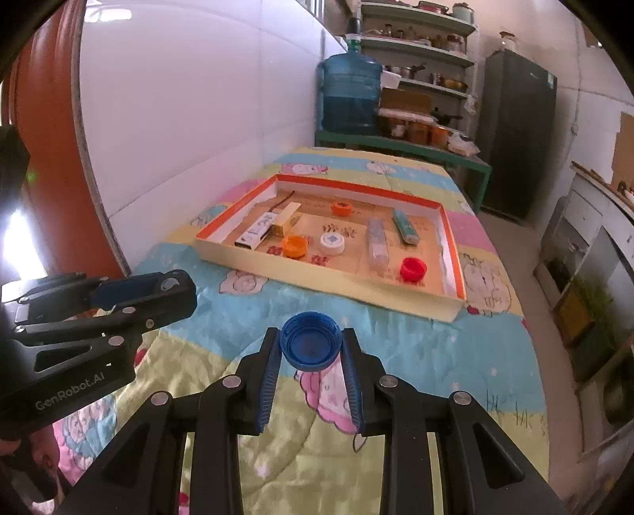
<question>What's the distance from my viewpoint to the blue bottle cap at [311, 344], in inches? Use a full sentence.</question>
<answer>The blue bottle cap at [311, 344] lies at roughly 4.8 in from the camera.</answer>
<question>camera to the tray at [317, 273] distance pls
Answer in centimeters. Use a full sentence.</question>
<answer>The camera is separated from the tray at [317, 273] by 23.0 cm.</answer>
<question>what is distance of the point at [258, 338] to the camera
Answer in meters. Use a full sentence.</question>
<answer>The camera is separated from the point at [258, 338] by 0.204 m.</answer>
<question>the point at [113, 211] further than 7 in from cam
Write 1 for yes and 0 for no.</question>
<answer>1</answer>
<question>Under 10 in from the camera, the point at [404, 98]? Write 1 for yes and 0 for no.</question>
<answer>0</answer>
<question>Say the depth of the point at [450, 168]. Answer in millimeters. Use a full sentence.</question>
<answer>The camera sees the point at [450, 168] at a depth of 1736 mm.</answer>
